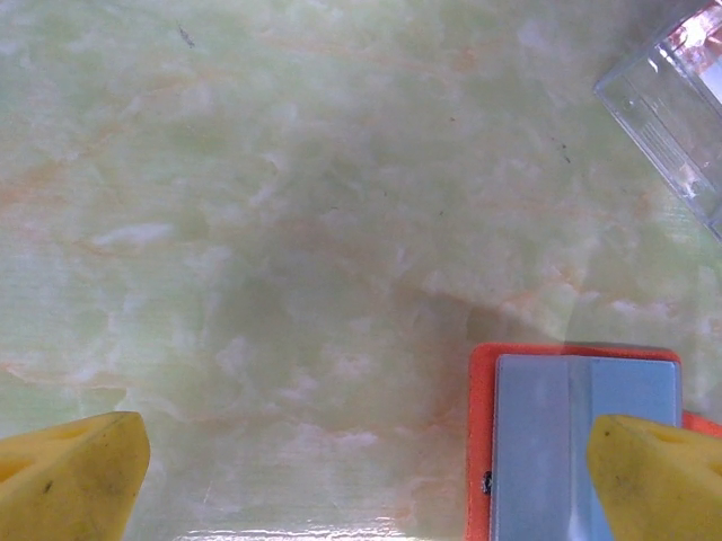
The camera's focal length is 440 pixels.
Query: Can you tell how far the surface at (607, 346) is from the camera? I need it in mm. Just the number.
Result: 223
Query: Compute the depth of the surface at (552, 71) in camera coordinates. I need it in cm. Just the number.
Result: 23.3
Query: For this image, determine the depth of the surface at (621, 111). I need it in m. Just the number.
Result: 0.241
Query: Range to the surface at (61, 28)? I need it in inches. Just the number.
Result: 7.0
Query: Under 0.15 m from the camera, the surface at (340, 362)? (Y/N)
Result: N
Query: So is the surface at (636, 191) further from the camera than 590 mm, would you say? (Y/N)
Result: N
